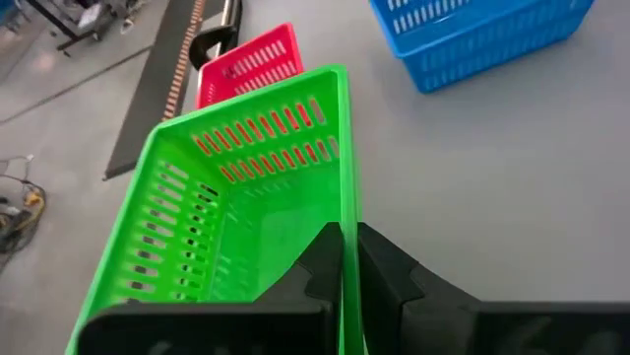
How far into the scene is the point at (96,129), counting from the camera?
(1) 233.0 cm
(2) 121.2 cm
1

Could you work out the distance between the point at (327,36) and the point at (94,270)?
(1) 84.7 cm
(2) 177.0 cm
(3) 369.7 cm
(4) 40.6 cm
2

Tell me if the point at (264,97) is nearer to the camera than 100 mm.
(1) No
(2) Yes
1

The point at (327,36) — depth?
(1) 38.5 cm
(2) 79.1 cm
1

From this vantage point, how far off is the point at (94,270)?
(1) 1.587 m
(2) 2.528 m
1

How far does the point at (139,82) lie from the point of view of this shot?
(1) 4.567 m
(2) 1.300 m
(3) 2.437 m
3

